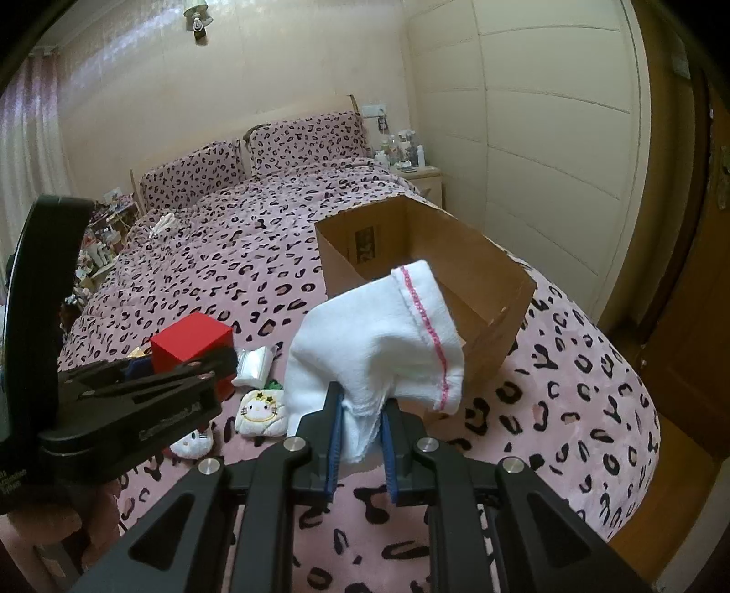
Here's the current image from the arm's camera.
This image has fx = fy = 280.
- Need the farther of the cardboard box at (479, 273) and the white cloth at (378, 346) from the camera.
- Of the cardboard box at (479, 273) and the white cloth at (378, 346), the one with the larger depth is the cardboard box.
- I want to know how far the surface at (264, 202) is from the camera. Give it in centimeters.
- Seen from the camera, the surface at (264, 202) lies at a depth of 106.8 cm.
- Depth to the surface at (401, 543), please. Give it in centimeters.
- The camera sees the surface at (401, 543) at a depth of 21.2 cm.
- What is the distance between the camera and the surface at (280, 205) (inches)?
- Looking through the camera, the surface at (280, 205) is about 38.5 in away.
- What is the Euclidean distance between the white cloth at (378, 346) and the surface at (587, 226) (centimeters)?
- distance from the white cloth at (378, 346) to the surface at (587, 226) is roughly 105.2 cm
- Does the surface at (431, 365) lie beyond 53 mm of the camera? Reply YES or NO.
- YES
